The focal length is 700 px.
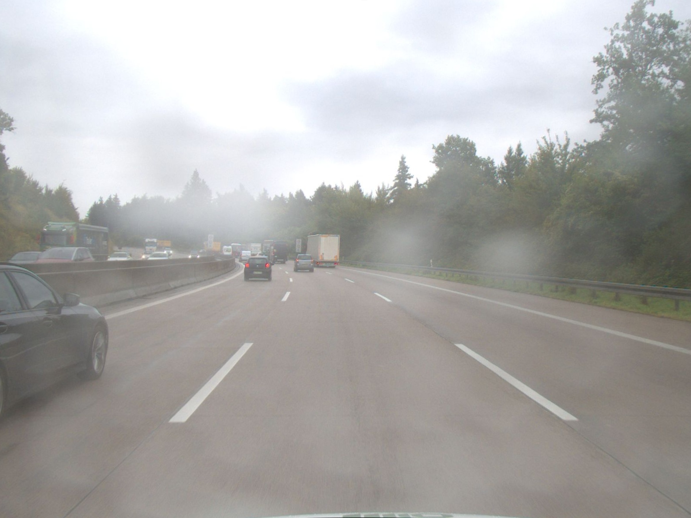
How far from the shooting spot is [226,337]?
1322 cm

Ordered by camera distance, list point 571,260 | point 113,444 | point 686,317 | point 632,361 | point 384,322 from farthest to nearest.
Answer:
point 571,260 > point 686,317 > point 384,322 > point 632,361 > point 113,444

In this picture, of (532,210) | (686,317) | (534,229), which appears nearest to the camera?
(686,317)

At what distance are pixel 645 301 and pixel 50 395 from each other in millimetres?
19217

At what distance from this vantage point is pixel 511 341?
1293 centimetres

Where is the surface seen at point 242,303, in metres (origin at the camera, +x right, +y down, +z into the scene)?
(-3.33, 1.39, 22.74)

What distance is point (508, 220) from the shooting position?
61.9m

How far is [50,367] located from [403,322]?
1019 cm

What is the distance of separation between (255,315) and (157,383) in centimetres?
985

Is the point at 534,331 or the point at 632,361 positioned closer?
the point at 632,361

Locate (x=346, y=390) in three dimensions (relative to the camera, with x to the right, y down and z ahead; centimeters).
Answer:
(1, 145, 803)

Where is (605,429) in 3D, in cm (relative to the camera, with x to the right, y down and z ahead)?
(231, 145, 617)

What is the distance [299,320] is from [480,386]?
29.7 ft

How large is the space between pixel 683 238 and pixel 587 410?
2301 centimetres

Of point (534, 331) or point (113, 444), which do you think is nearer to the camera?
point (113, 444)

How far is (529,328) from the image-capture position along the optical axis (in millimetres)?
15255

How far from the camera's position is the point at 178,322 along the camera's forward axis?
16396mm

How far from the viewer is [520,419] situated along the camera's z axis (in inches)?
264

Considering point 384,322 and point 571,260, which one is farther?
point 571,260

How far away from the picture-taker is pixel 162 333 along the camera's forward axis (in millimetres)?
14055

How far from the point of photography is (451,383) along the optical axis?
8.67m

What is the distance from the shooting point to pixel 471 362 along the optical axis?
10.2 meters

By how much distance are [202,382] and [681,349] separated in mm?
8296
